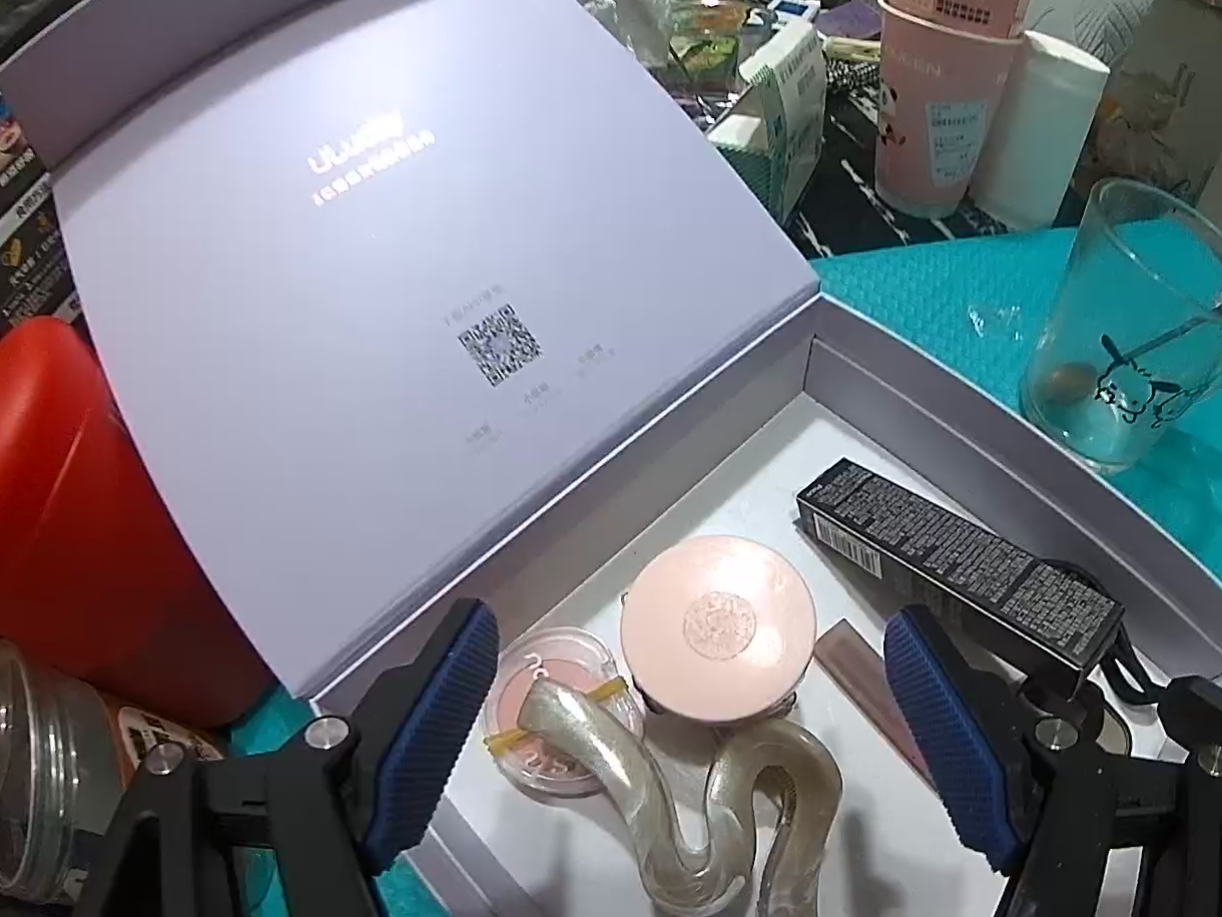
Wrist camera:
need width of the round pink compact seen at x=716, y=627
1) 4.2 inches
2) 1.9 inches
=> 2) 1.9 inches
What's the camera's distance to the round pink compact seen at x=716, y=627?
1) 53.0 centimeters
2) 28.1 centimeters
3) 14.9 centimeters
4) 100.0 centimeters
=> 3) 14.9 centimeters
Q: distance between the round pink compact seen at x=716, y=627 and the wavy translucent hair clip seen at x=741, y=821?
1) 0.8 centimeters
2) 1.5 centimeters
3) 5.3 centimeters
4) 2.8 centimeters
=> 3) 5.3 centimeters
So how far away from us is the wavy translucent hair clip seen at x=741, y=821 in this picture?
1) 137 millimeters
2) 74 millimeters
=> 1) 137 millimeters
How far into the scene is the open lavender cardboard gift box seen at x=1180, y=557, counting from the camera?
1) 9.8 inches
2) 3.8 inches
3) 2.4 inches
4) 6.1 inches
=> 4) 6.1 inches
